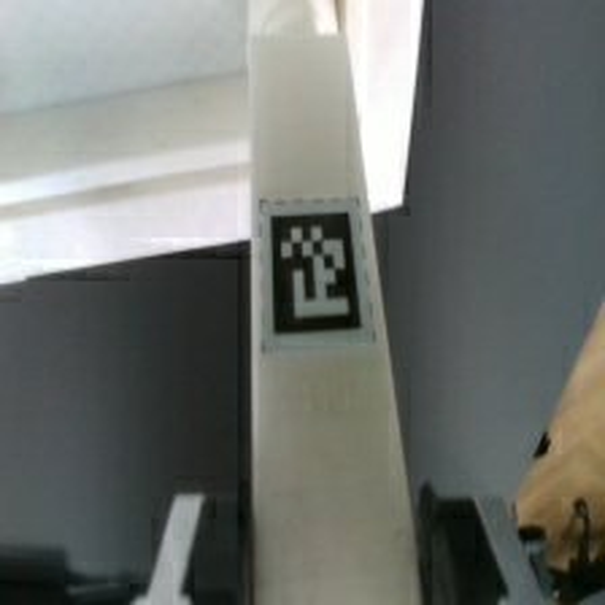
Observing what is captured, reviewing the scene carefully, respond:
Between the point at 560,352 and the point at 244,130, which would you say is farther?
the point at 560,352

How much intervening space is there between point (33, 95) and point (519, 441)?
0.380 metres

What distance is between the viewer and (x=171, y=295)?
0.252 meters

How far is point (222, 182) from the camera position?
7.18 inches

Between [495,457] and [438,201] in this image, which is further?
[495,457]

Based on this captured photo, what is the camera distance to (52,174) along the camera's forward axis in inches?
6.79

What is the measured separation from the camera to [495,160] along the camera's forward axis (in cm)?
22.7

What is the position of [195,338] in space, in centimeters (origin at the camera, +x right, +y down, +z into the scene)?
(-7.1, 1.5, 27.2)

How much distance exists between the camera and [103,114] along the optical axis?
0.184 m

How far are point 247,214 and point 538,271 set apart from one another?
7.63 inches

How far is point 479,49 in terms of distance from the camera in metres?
0.196

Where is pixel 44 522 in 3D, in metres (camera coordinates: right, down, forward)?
(-0.222, 0.107, 0.362)

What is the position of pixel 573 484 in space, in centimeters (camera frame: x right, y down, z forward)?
(183.3, 72.2, 293.6)

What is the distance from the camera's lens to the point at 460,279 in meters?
0.269

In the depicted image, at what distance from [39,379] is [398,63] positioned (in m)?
0.249

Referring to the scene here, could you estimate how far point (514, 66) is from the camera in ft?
0.661

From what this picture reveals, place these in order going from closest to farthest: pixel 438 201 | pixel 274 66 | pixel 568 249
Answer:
pixel 274 66
pixel 438 201
pixel 568 249

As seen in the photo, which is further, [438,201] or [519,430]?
[519,430]

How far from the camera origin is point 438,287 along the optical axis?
27.1cm

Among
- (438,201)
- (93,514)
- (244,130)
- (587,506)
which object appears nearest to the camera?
(244,130)

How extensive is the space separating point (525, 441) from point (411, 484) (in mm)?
100

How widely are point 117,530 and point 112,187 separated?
0.864 feet

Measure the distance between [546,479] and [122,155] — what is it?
10.666 ft
